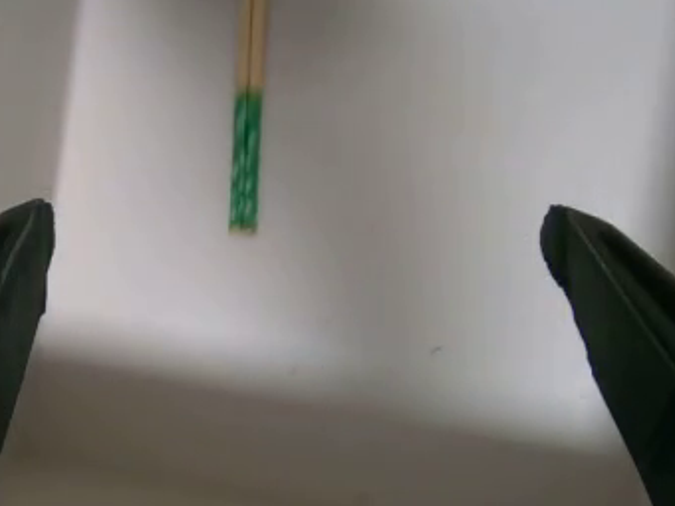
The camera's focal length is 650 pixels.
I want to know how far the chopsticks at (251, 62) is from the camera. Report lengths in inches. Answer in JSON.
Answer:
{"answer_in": 12.9}
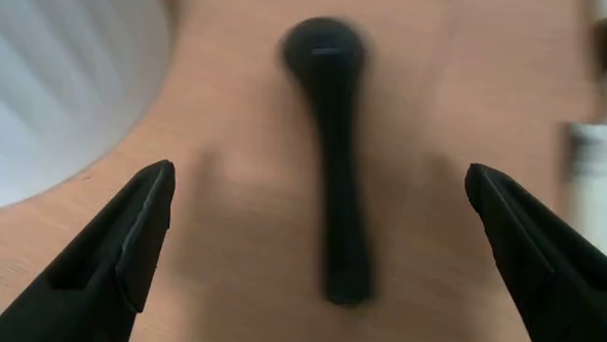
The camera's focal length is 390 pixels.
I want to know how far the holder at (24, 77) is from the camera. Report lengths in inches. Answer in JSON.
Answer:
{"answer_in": 5.3}
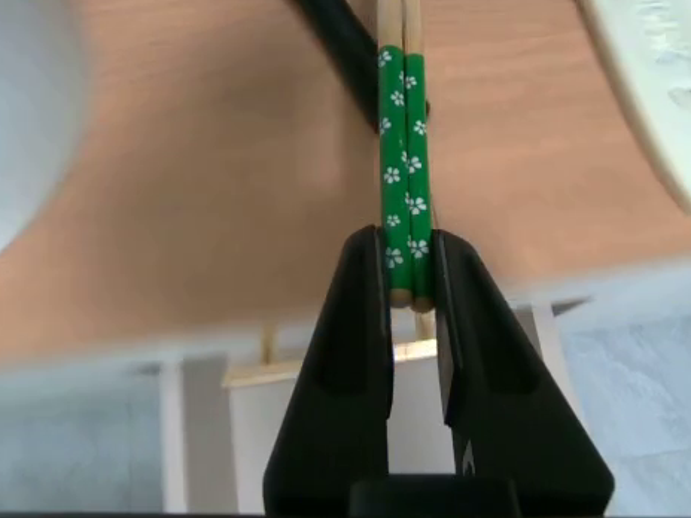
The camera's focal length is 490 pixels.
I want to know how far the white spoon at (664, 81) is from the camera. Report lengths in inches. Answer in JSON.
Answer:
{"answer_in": 7.8}
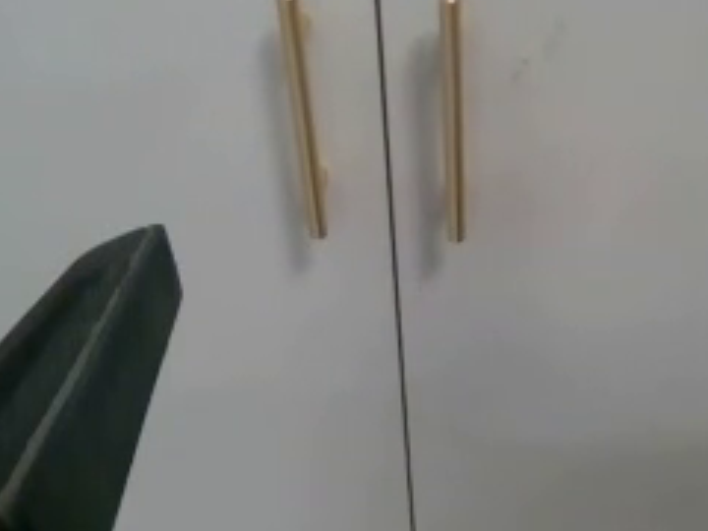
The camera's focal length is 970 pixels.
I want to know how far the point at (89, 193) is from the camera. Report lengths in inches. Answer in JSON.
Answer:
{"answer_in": 23.4}
